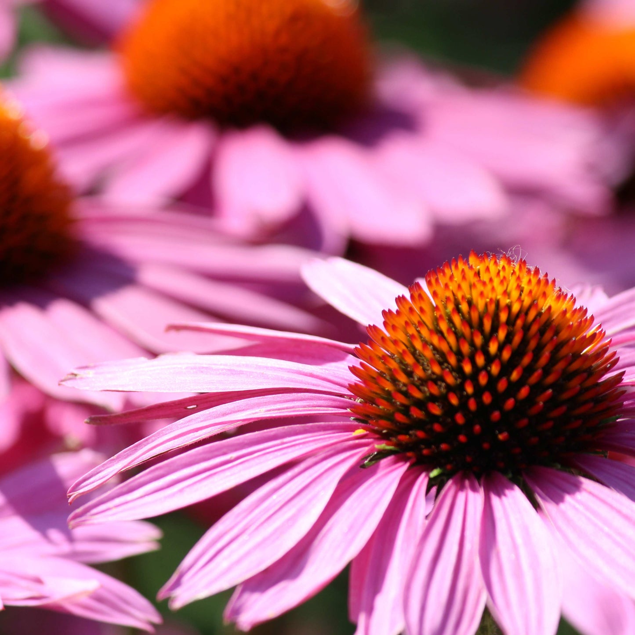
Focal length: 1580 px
What width must the gripper clear to close on the flower center disc near 485,371?
~1.3 inches
I want to know how far the magenta petal near 208,471 is from the flower center disc near 485,371.
~1.5 inches
